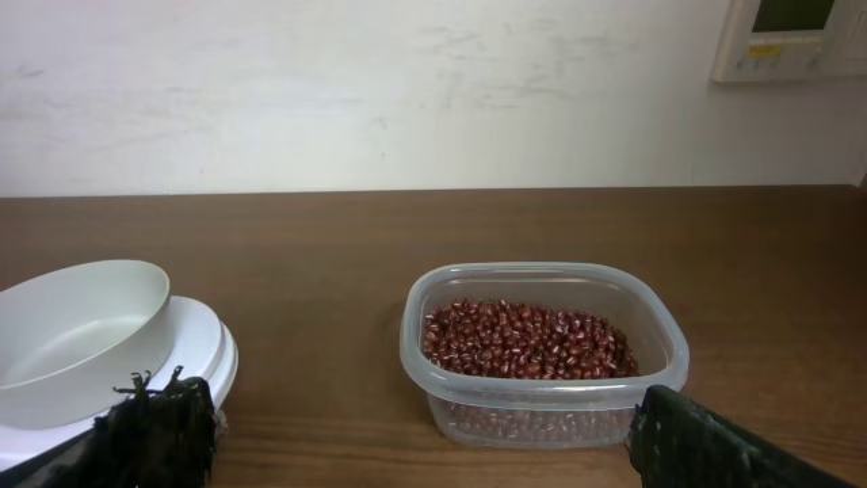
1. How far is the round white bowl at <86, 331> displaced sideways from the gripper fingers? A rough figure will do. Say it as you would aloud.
Twenty-five centimetres to the left.
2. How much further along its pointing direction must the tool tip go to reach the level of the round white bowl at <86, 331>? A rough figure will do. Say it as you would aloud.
Eighteen centimetres.
